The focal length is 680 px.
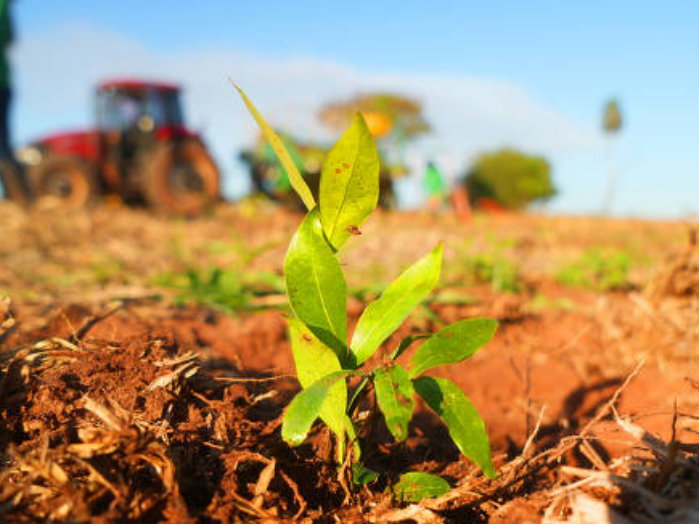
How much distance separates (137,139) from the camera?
1080 cm

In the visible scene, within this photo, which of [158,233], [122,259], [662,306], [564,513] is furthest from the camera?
[158,233]

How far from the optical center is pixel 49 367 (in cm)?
165

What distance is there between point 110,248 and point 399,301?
417 centimetres

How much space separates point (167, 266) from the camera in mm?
4273

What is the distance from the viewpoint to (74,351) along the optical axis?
5.52 feet

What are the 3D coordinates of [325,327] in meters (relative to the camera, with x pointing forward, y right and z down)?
(1.35, -0.05, 0.13)

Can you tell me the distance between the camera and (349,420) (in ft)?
4.23

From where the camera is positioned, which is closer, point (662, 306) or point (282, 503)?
point (282, 503)

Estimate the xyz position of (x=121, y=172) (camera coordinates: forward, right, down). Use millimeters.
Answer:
(10779, -3426, -1337)

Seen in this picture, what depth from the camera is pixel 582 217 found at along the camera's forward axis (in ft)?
37.8

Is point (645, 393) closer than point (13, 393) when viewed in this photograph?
No

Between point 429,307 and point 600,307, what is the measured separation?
75 centimetres

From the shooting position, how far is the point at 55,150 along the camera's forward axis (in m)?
10.8

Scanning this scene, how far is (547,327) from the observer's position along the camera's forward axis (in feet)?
9.84

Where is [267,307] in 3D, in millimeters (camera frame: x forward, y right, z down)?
(2123, -247, 143)

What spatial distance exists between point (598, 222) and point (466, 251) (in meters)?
7.47

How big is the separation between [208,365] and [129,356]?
356 millimetres

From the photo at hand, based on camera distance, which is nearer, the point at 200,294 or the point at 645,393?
the point at 645,393

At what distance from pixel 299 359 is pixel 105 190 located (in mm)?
10320

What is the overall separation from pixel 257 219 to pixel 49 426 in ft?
22.9

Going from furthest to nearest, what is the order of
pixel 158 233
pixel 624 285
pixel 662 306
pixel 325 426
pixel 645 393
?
pixel 158 233 → pixel 624 285 → pixel 662 306 → pixel 645 393 → pixel 325 426

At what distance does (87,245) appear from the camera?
17.9 feet
